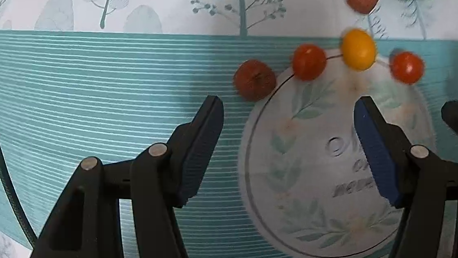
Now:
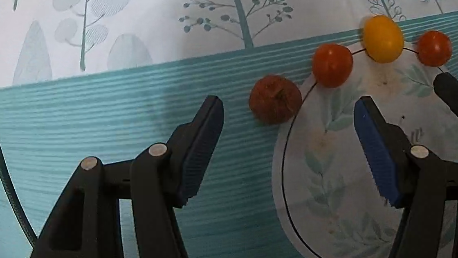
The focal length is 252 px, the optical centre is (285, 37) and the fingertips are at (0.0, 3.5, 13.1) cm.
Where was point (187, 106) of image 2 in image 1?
[184, 72]
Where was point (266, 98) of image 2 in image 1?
[247, 78]
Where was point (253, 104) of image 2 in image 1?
[236, 81]
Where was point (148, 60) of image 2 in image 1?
[159, 30]
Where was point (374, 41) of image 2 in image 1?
[350, 51]
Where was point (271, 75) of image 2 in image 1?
[255, 60]
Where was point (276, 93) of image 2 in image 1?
[254, 75]
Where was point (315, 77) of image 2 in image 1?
[293, 70]
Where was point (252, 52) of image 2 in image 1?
[245, 39]
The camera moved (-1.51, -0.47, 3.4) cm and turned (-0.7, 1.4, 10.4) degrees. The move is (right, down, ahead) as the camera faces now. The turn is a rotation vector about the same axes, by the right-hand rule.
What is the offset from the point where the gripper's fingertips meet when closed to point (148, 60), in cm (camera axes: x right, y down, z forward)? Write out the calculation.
Same point in image 1: (159, 30)
Lens distortion: too large to triangulate
Estimated depth ≈ 15.5 cm
Right of the camera ≈ -9.5 cm
Down from the camera ≈ 1.6 cm
Offset = (right, down, depth) - fingertips = (-9.5, 1.6, 15.5) - (0.0, 3.5, 13.1) = (-9.5, -1.9, 2.4) cm
Between the fingers? no
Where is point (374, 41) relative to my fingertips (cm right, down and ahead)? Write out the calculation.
Same point in image 1: (350, 51)
Lens distortion: too large to triangulate
Estimated depth ≈ 17.6 cm
Right of the camera ≈ 6.5 cm
Down from the camera ≈ 0.3 cm
Offset = (right, down, depth) - fingertips = (6.5, 0.3, 17.6) - (0.0, 3.5, 13.1) = (6.5, -3.2, 4.5) cm
Between the fingers? no
